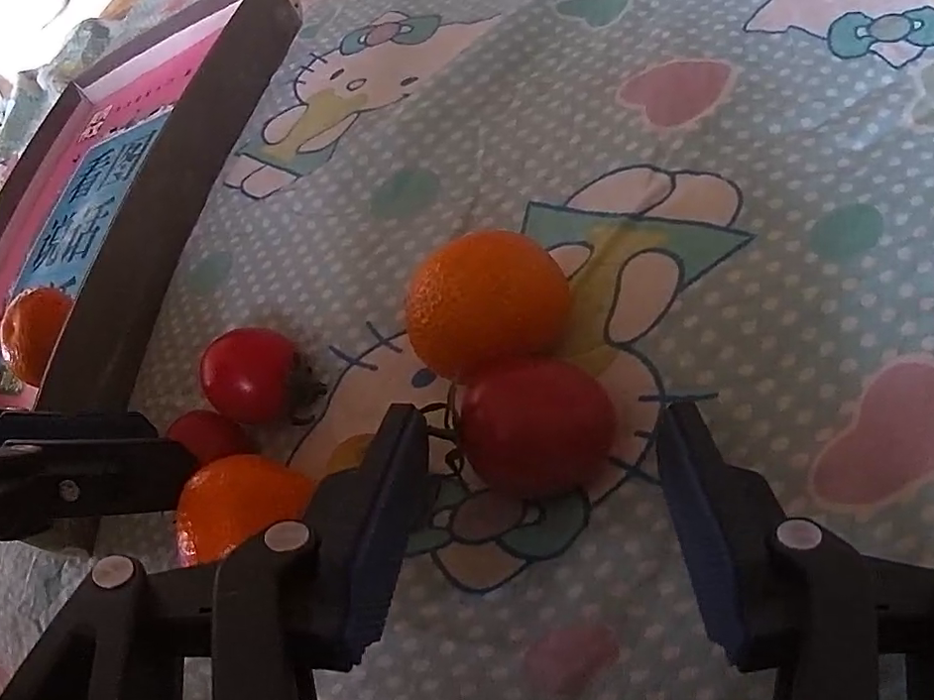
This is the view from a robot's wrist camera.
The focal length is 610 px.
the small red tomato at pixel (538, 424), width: Around 3.1cm
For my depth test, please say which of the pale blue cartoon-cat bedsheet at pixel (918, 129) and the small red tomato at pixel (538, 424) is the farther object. The pale blue cartoon-cat bedsheet
